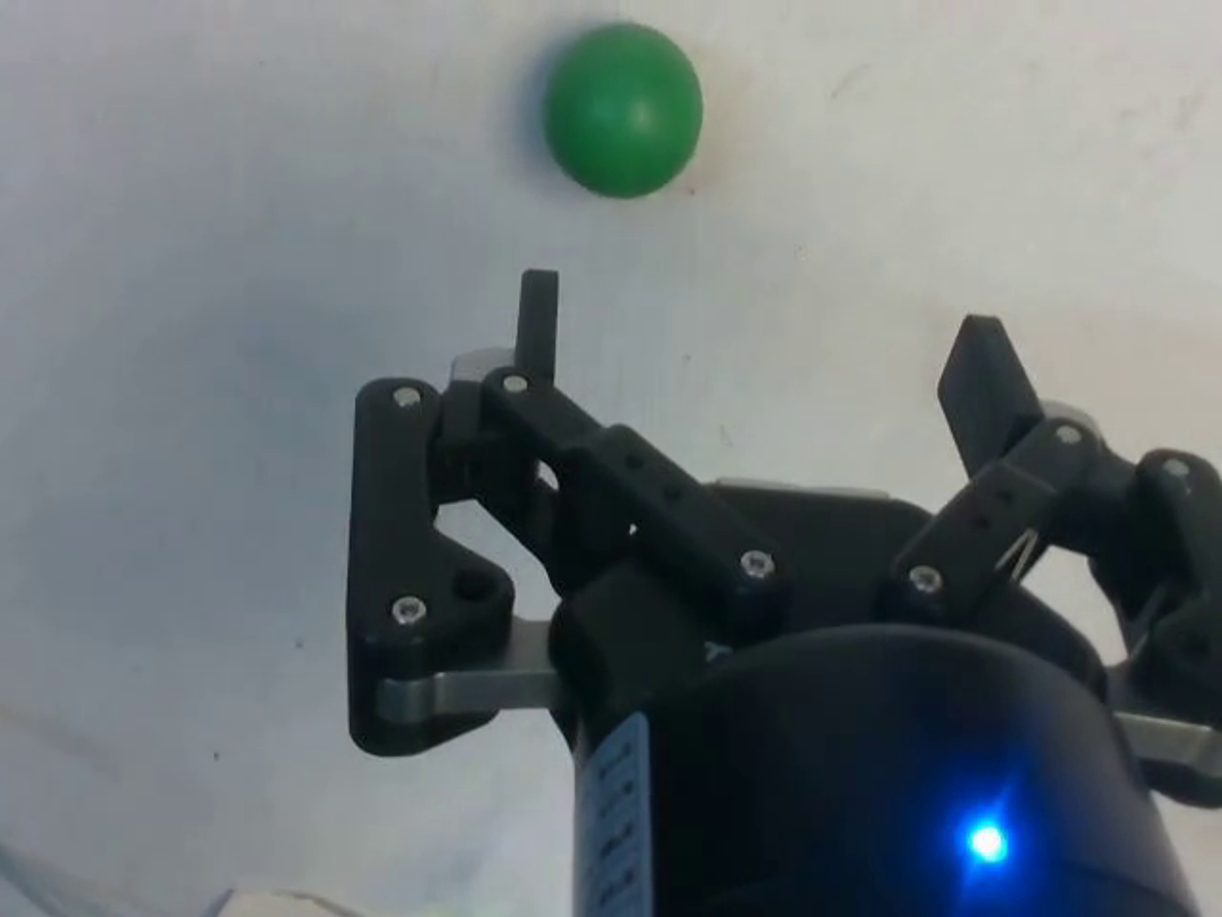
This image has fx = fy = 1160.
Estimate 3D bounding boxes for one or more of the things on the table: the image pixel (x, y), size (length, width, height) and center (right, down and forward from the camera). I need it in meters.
- green ball: [623, 111]; [0.040, 0.038, 0.039]; [0.003, -0.096, 0.313] m

